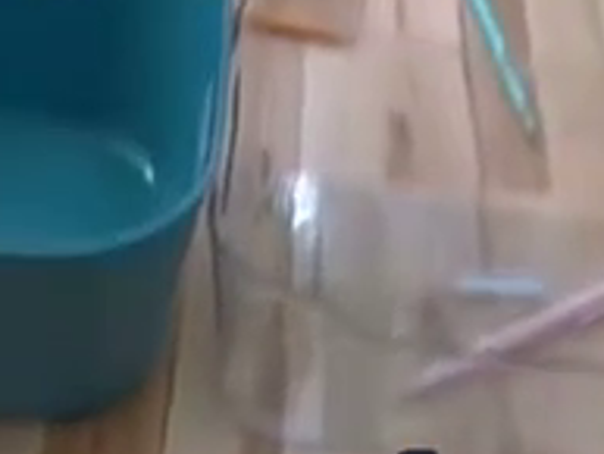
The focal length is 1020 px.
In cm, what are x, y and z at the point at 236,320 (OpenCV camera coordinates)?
(-2.6, 4.1, 44.7)

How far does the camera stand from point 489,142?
1.792 ft

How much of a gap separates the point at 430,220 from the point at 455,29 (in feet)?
0.517

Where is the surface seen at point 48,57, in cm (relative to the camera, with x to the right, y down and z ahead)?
(-10.7, -7.2, 48.2)

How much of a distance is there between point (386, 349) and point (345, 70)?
18.3cm

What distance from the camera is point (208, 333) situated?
44.0 cm

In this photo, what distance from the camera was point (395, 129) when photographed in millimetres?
542

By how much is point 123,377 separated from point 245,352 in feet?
0.202

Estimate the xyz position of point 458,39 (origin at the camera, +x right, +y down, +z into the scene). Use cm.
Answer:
(9.3, -11.0, 60.2)

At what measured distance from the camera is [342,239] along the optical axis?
48.6 centimetres

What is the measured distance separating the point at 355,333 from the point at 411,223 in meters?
0.075

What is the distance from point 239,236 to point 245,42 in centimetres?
13.4

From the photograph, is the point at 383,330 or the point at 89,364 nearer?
the point at 89,364

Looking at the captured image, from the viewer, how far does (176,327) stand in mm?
440

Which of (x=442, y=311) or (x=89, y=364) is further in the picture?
(x=442, y=311)

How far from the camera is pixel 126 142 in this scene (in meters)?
0.502

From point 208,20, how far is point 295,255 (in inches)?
4.60

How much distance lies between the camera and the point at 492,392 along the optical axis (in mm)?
437

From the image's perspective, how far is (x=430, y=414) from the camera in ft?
1.396

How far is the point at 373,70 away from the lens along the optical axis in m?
0.570
